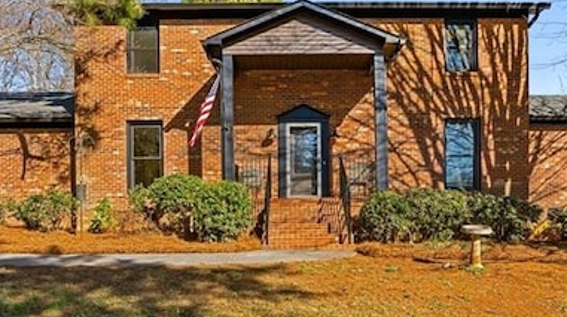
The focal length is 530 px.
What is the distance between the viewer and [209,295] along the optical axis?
6.35 metres

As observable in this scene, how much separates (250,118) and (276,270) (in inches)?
246

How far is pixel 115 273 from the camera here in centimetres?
744

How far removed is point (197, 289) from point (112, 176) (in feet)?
24.2

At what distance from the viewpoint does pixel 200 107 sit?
1341cm

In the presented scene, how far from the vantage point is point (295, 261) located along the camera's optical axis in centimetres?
869

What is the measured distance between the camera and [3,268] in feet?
24.8

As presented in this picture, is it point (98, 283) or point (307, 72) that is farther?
point (307, 72)

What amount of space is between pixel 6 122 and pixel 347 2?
9.29 m

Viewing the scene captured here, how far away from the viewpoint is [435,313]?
6.00 meters

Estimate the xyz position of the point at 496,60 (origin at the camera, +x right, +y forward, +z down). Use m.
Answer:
(5.48, 13.91, -2.55)

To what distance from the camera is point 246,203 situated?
10.6 metres

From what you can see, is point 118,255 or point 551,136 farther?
point 551,136

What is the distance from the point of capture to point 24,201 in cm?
1169

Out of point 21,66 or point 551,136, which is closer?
point 551,136

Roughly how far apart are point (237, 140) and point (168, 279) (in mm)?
6701

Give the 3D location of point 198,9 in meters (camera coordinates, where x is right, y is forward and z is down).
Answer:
(-2.15, 13.15, -3.76)

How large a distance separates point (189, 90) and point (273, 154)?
268 cm

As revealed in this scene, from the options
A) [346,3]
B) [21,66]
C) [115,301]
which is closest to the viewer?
[115,301]

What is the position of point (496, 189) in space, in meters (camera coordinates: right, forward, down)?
(5.42, 13.86, 0.79)

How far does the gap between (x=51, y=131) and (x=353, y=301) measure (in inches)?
405

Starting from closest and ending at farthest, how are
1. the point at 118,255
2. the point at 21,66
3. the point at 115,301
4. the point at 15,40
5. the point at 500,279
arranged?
the point at 115,301, the point at 500,279, the point at 118,255, the point at 15,40, the point at 21,66

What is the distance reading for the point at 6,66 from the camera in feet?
97.0
